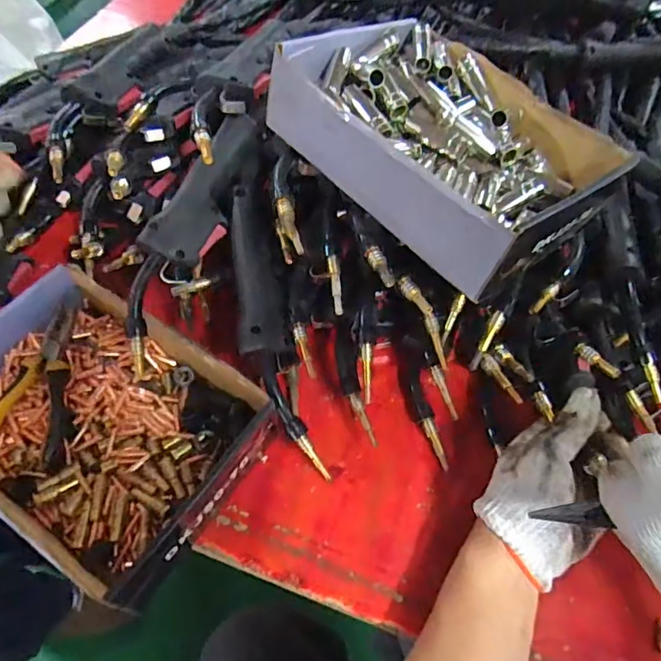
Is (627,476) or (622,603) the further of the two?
(622,603)

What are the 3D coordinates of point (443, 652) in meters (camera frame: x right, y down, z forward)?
(0.075, 0.212, 0.335)

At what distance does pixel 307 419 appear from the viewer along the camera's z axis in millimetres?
473

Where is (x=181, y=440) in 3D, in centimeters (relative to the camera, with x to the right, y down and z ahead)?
(-12.8, 9.4, 43.7)

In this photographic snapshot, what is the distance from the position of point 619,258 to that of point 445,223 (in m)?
0.19

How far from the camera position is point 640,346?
0.40m

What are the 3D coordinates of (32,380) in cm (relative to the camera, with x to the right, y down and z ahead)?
(-26.0, 4.4, 44.3)

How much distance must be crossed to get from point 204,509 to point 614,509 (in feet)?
0.92

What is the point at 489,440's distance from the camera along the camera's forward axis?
0.45 metres

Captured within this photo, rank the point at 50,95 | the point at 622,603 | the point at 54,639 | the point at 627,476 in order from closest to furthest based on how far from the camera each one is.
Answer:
the point at 627,476, the point at 622,603, the point at 50,95, the point at 54,639

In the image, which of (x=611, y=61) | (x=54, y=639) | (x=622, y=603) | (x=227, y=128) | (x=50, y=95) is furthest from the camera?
(x=54, y=639)

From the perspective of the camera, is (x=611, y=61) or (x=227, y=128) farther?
(x=611, y=61)

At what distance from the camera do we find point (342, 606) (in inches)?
15.36

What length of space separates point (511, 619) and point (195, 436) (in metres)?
0.28

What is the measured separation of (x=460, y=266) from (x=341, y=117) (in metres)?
0.13

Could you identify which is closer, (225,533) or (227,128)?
(225,533)

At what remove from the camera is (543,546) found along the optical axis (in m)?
0.36

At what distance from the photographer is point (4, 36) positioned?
157.5cm

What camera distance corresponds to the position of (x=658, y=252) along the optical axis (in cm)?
45.0

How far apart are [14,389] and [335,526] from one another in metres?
0.30

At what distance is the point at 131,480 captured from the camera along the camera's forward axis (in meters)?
0.42

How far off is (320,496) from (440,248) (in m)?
0.23

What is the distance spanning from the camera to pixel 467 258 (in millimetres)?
338
